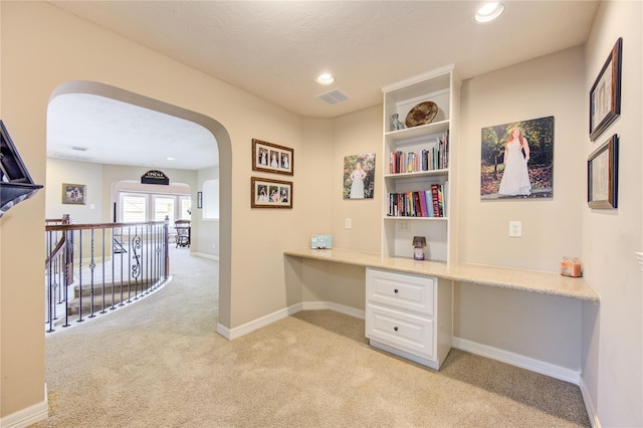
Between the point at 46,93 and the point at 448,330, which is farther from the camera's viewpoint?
the point at 448,330

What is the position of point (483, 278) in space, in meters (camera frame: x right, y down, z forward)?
(1.10, 0.44, 1.81)

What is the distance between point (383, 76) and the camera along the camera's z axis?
239 cm

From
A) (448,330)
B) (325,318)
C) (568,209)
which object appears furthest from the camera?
(325,318)

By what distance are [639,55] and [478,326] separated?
206cm

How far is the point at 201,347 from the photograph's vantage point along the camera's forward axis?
2428 millimetres

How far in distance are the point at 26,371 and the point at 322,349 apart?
6.31 ft

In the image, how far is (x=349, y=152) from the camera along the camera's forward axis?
327 centimetres

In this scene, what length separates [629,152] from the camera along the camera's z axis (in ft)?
3.62

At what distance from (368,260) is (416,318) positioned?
2.07 feet

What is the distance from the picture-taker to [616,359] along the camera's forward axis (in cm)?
121

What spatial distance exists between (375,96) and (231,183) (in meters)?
1.73

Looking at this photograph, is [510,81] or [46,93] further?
[510,81]

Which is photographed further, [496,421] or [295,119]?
[295,119]

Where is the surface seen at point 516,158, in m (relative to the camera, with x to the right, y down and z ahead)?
(1.55, -0.44, 2.13)

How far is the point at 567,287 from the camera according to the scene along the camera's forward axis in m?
1.59

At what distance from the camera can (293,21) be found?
5.58 feet

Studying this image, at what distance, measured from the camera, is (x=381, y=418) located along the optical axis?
1.59 metres

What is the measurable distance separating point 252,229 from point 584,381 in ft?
9.30

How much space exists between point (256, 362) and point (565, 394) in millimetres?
2199

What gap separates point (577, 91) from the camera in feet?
6.31

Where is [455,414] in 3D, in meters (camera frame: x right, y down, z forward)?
(0.81, 1.22, 1.62)

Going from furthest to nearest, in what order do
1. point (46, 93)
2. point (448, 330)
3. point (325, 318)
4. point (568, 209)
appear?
point (325, 318) > point (448, 330) > point (568, 209) > point (46, 93)
